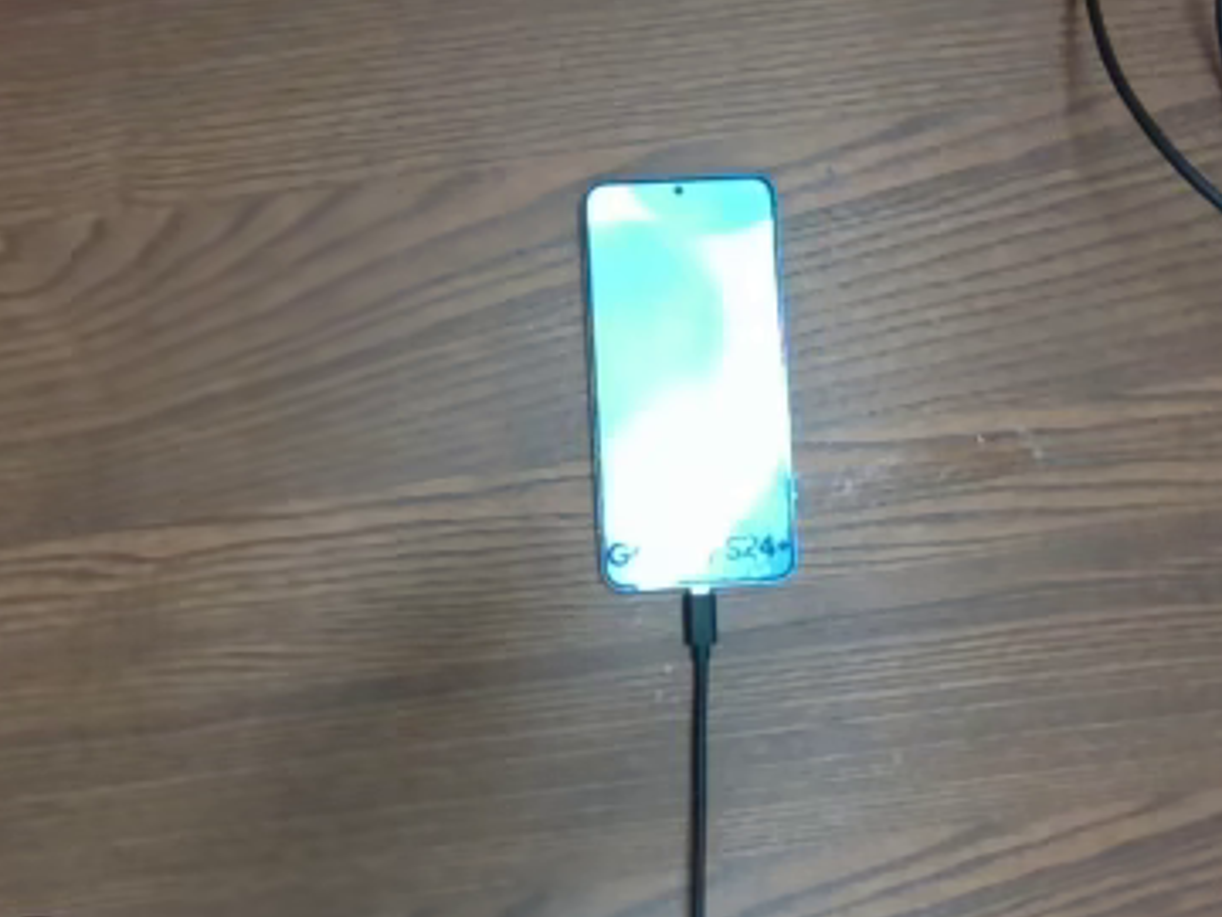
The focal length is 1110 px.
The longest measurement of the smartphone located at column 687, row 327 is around 15.9 centimeters.
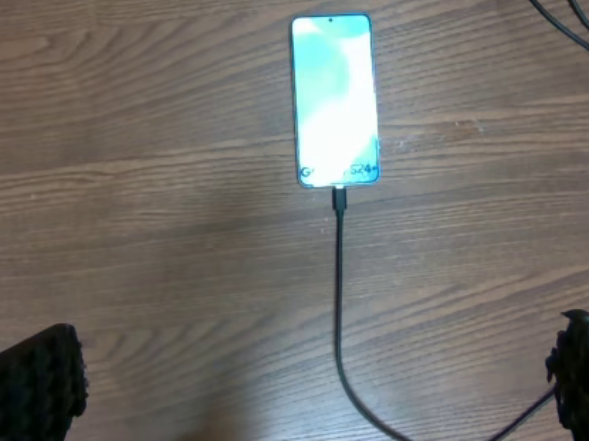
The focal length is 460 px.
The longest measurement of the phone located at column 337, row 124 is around 15.8 centimeters.
